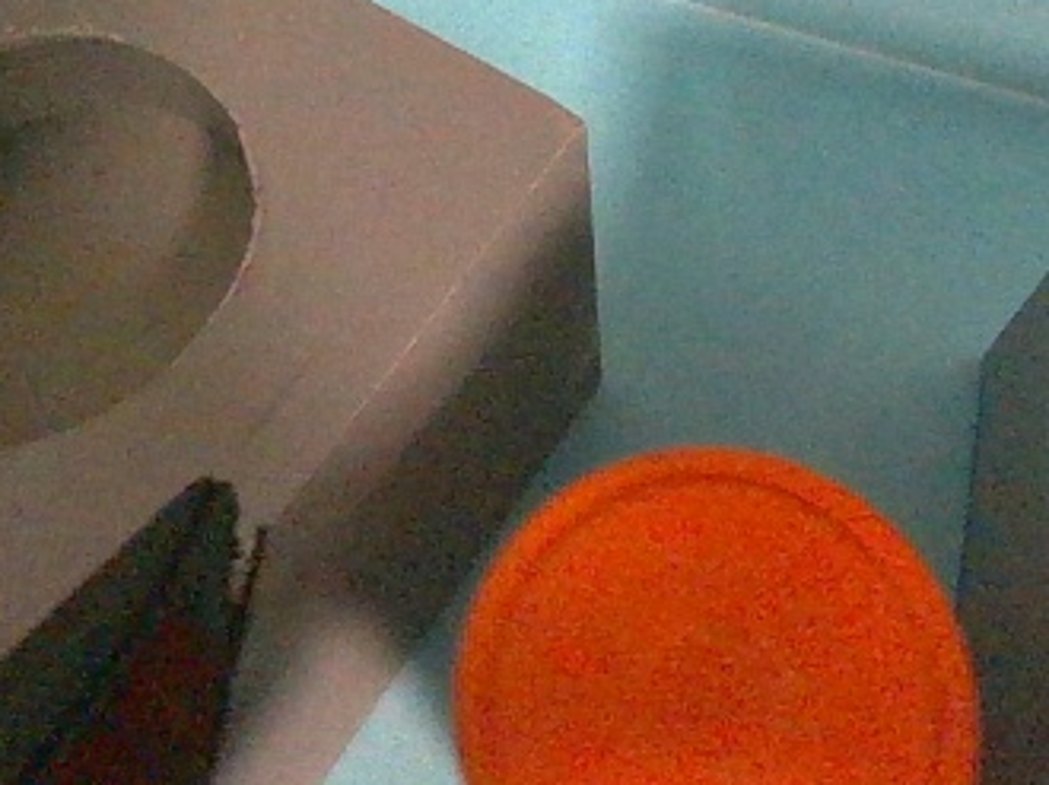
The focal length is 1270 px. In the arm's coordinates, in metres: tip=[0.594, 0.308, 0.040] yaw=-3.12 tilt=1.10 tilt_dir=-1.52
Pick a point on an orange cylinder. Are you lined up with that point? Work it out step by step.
Orange cylinder: pixel (716, 694)
Spot straight below the gripper: (633, 590)
Offset right in the image ≈ 0.008 m
Offset up in the image ≈ -0.009 m
Image right, in the arm's axes = (cos(yaw), sin(yaw)) = (cos(-3.12), sin(-3.12)) = (-1.000, -0.022)
Image up, in the arm's axes = (-sin(yaw), cos(yaw)) = (0.022, -1.000)
Move = offset right × image right + offset up × image up = 0.008 × (-1.000, -0.022) + (-0.009) × (0.022, -1.000) = (-0.008, 0.009) m
Target = tip + move = (0.594, 0.308) + (-0.008, 0.009) = (0.586, 0.317) m
Length of the move = √((-0.008)² + 0.009²) = 0.012 m
Lined up (within 0.02 m)? 0.012 < 0.02, so yes
